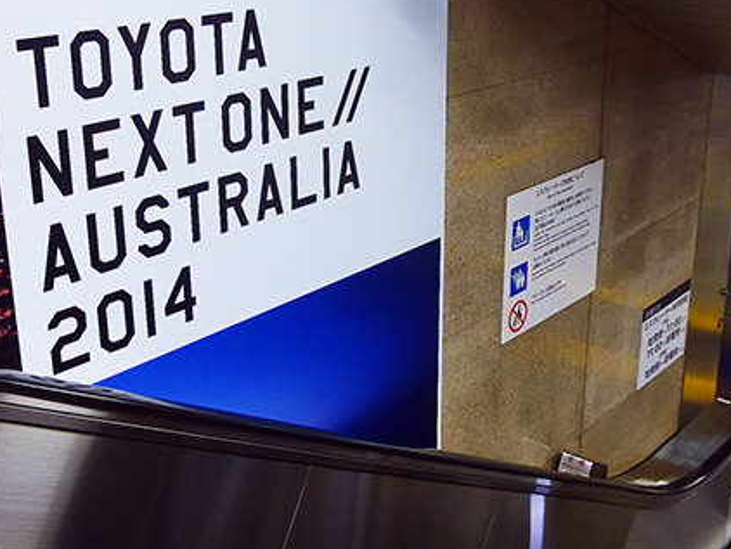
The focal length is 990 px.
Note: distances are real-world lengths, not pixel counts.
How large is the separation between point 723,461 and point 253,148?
3.38 metres

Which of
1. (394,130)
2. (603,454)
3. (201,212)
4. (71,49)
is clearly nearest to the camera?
(71,49)

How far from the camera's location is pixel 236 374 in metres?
3.20

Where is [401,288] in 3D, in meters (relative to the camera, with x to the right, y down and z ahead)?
(0.14, 0.05, 3.78)

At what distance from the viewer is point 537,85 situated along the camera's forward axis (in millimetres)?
4196

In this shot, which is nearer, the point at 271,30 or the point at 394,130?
the point at 271,30

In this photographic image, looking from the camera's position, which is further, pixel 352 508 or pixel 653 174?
pixel 653 174

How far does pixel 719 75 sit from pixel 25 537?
518 centimetres

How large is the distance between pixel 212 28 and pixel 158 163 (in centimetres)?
42

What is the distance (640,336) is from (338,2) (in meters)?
3.31

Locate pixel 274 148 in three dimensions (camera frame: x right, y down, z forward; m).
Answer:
(-0.28, -0.40, 3.09)

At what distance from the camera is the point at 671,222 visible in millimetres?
5764

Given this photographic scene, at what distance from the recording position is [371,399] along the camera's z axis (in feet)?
12.5

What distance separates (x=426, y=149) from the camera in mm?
3693

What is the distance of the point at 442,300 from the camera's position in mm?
4015

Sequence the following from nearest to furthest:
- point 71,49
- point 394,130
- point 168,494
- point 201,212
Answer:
1. point 168,494
2. point 71,49
3. point 201,212
4. point 394,130

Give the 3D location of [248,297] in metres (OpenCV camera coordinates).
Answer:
(-0.37, 0.07, 3.16)

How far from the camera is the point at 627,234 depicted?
5.29 meters

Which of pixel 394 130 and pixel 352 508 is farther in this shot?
pixel 394 130

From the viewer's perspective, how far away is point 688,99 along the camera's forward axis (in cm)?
555

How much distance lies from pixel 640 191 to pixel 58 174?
3.58 meters

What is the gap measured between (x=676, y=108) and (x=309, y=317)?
2987 mm

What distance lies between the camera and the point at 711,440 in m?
6.64
